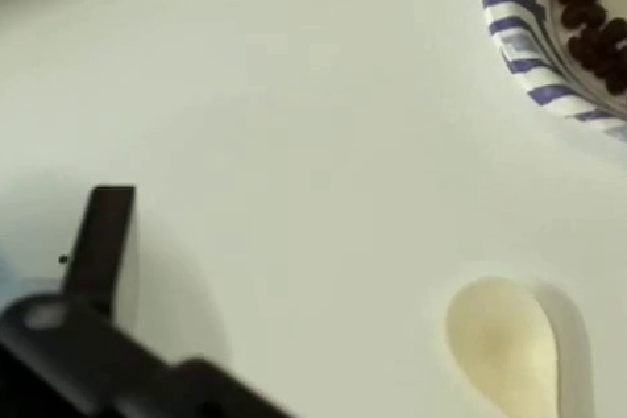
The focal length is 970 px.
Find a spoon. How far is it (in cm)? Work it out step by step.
Pixel: (499, 332)
Edges: (499, 278), (504, 414)
Size in pixels = sqrt((504 - 499)**2 + (414 - 278)**2) = 136 px
True size ~ 4.7 cm
Depth = focal length * true size / size in pixels = 970 * 4.7 / 136 = 33.5 cm
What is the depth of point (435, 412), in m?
0.35
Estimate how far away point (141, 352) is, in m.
0.11
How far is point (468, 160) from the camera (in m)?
0.37
